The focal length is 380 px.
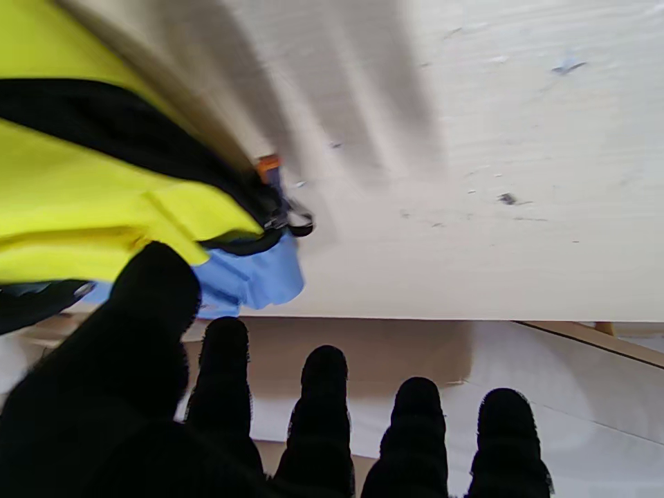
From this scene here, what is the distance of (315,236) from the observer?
0.318 meters

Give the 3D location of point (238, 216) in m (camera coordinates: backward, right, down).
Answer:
(-0.231, -0.057, -0.020)

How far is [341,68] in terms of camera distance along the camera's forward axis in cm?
16.6

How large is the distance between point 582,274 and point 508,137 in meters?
0.198

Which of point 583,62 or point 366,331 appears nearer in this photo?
point 583,62

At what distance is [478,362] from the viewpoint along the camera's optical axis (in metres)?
0.491

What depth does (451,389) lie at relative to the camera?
1.569ft

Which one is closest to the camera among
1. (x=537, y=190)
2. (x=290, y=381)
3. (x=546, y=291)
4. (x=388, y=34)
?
(x=388, y=34)

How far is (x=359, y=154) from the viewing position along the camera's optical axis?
21.6 centimetres

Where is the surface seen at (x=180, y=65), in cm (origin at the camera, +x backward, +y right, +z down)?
(-17.3, -6.9, -8.4)

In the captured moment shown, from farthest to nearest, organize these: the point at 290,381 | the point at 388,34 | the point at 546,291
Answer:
the point at 290,381
the point at 546,291
the point at 388,34

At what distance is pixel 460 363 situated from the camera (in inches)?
19.43

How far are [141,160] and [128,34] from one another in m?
0.055

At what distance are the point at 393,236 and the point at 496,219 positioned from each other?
77 mm

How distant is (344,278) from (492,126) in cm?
24.3

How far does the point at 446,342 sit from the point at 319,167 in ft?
1.214

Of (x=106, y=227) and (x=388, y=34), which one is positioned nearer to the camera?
(x=388, y=34)

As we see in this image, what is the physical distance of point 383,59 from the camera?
0.160 metres

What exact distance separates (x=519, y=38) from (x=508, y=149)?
0.212 feet

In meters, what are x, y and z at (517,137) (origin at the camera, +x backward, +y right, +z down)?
(-0.190, 0.092, -0.055)

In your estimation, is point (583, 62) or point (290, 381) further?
point (290, 381)

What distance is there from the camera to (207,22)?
0.152m

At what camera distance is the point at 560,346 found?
0.493 meters
